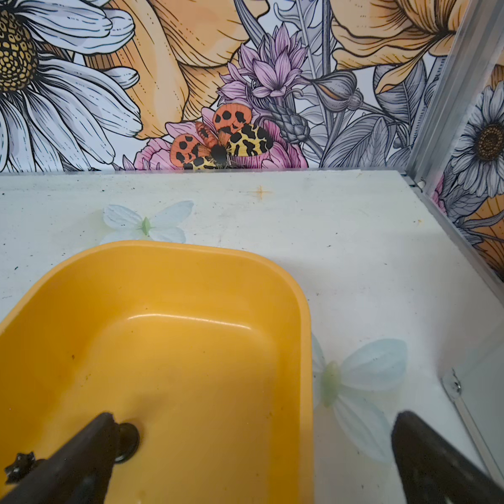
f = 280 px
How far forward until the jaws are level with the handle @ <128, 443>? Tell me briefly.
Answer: It's 42 mm.
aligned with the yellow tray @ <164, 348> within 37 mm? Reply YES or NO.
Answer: NO
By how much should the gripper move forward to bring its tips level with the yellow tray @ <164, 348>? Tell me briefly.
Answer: Approx. 101 mm.
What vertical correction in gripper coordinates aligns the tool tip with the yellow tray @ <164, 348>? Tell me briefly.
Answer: It's 58 mm down in the gripper's frame.
